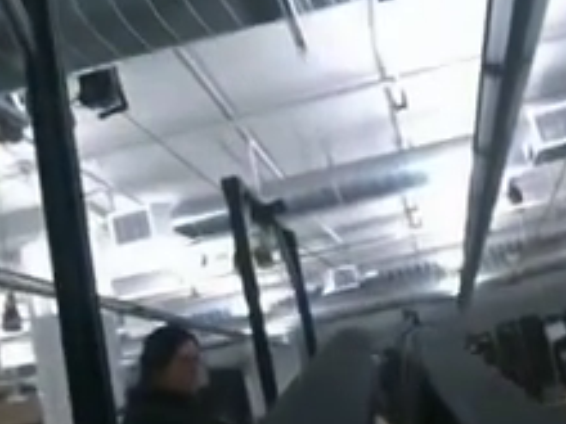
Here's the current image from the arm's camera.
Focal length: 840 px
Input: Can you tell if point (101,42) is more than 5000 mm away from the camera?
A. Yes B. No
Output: B. No
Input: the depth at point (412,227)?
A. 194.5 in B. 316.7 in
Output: A. 194.5 in
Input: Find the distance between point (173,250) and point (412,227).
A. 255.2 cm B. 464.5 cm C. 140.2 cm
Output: C. 140.2 cm
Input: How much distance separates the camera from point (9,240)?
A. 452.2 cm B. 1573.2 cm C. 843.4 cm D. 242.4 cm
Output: A. 452.2 cm
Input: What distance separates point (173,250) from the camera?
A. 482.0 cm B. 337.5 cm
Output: A. 482.0 cm
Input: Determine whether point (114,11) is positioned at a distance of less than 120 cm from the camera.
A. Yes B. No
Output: B. No
